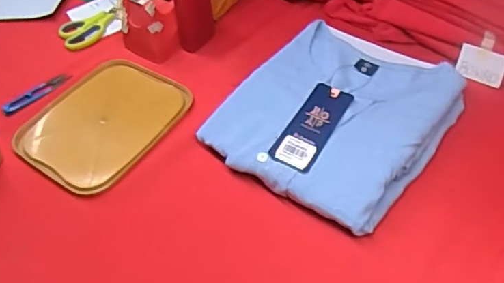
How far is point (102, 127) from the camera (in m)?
0.652
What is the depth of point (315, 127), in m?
0.579
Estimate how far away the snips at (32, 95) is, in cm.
71.5
